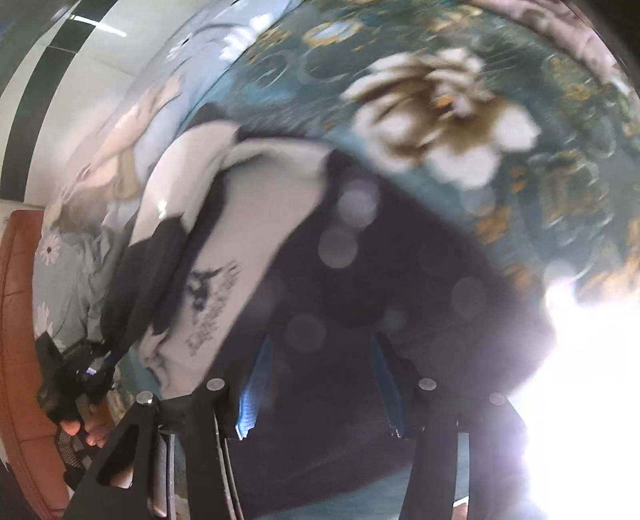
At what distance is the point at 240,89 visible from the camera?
25.7 centimetres

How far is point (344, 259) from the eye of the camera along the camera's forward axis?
6.92 inches

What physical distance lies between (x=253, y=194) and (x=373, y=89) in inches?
5.87

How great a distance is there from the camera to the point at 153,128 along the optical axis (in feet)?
1.047

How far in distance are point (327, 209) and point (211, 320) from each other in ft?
0.531

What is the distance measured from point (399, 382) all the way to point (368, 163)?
15.2 cm

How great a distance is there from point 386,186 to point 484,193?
7.2 cm

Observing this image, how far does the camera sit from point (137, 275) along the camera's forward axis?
0.827 feet

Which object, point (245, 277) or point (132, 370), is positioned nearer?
point (245, 277)

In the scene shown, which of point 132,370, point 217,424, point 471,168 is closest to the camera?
point 217,424

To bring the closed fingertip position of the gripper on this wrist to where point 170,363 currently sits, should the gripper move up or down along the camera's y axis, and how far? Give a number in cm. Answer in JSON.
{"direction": "down", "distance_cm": 8.5}

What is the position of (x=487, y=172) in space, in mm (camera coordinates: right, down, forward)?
(115, -70, 129)

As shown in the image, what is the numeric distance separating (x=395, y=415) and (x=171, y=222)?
26.9cm

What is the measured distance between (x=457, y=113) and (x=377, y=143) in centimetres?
7.1

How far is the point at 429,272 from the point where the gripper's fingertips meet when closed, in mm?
83

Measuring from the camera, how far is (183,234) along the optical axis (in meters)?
0.242

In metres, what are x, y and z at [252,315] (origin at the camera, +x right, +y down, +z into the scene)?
(-0.058, 0.037, 0.209)

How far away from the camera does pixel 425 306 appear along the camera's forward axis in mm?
149

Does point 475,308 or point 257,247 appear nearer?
point 475,308

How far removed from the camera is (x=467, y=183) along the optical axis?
13.6cm

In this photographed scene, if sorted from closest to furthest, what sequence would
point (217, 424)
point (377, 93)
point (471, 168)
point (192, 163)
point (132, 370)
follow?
point (217, 424)
point (471, 168)
point (377, 93)
point (192, 163)
point (132, 370)

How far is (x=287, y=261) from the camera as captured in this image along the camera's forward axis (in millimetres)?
196

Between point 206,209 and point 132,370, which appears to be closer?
point 206,209

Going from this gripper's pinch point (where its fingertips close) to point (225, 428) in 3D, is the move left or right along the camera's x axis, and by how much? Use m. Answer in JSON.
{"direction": "left", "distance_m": 0.031}

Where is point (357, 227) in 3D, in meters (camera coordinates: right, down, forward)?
(0.027, -0.033, 0.173)

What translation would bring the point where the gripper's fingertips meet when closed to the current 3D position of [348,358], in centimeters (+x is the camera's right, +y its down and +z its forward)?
(2.0, 2.4, 3.7)

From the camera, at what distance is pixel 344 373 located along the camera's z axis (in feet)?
0.544
